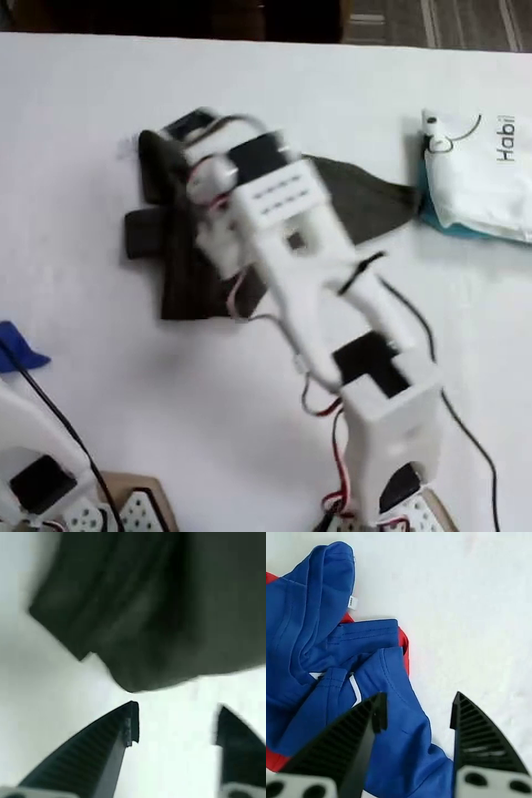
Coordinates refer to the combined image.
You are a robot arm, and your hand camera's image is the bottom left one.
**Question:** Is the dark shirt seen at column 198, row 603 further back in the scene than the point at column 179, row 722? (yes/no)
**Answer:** No

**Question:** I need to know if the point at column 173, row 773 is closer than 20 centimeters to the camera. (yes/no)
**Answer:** No

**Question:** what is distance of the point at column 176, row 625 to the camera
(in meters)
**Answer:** Roughly 0.160 meters from the viewpoint.

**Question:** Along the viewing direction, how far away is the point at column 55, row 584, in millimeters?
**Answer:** Looks like 179 millimeters.

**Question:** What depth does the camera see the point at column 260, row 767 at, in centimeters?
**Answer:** Looks like 8.9 centimeters.

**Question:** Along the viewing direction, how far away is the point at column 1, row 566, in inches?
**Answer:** 7.3 inches from the camera.

